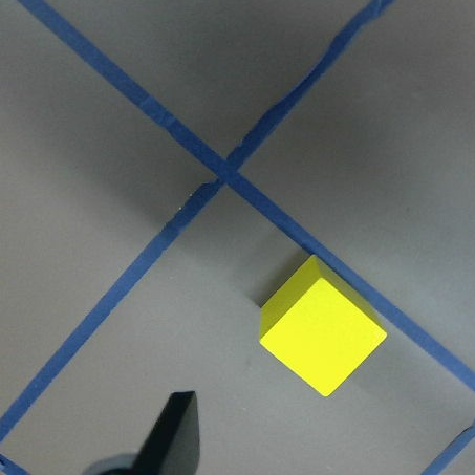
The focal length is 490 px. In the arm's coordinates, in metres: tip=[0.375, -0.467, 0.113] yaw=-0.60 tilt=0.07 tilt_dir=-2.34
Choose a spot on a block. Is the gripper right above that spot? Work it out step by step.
Block: pixel (323, 326)
Spot straight below the gripper: (332, 305)
Error right in the picture ≈ -0.005 m
Error up in the picture ≈ -0.012 m
Picture right, in the arm's axes = (cos(yaw), sin(yaw)) = (cos(-0.60), sin(-0.60)) = (0.825, -0.565)
Picture up, in the arm's axes = (-sin(yaw), cos(yaw)) = (0.565, 0.825)
Move = error right · picture right + error up · picture up = -0.005 · (0.825, -0.565) + (-0.012) · (0.565, 0.825) = (-0.011, -0.007) m
Target = tip + move = (0.375, -0.467) + (-0.011, -0.007) = (0.364, -0.474) m
Length of the move = √((-0.011)² + (-0.007)²) = 0.013 m
Lined up (within 0.02 m)? 0.013 < 0.02, so yes
